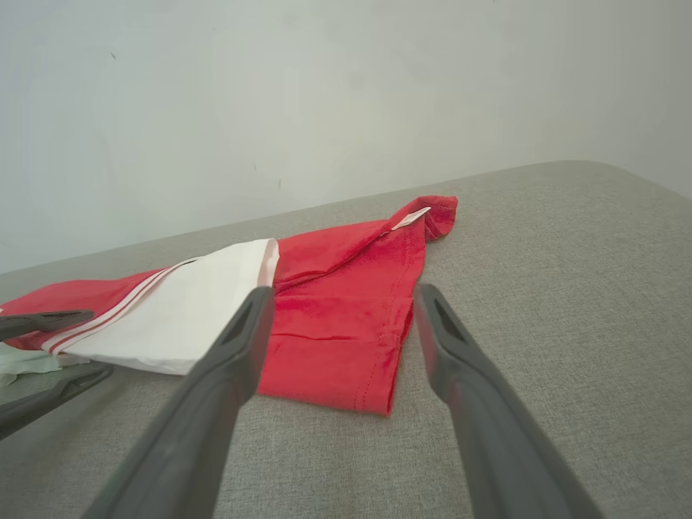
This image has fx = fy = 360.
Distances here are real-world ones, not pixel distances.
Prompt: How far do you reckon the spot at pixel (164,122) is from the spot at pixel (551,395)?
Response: 0.666 meters

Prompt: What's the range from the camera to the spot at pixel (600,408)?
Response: 0.175 meters

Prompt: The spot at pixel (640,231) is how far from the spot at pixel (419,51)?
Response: 0.416 meters

